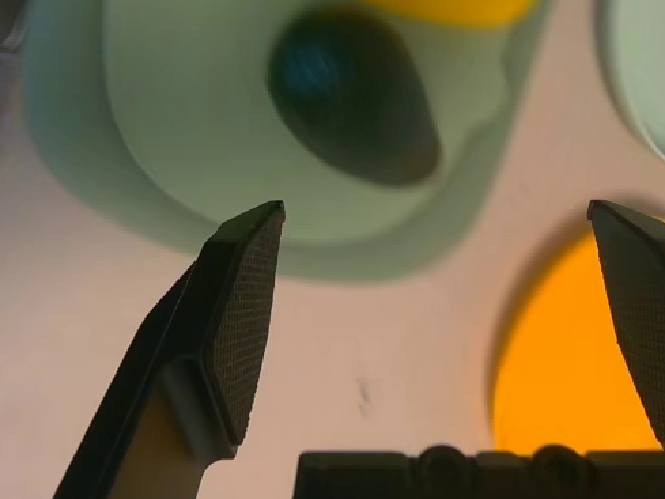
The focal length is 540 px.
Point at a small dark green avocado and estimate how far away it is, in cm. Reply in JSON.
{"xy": [347, 91], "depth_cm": 24.8}
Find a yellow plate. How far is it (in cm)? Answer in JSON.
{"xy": [565, 390], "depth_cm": 31.8}
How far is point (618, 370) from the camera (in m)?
0.332
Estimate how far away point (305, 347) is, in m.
0.262
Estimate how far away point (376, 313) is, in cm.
27.4
